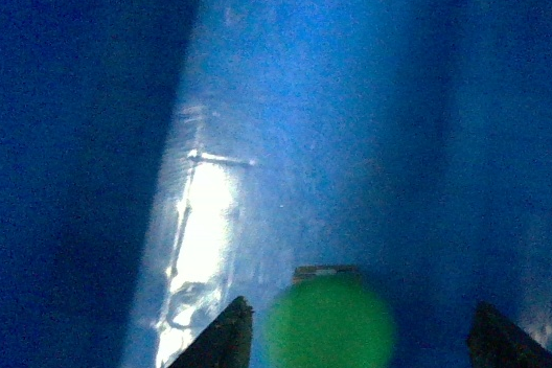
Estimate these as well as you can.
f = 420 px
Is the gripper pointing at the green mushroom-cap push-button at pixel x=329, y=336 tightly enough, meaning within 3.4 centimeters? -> Yep.
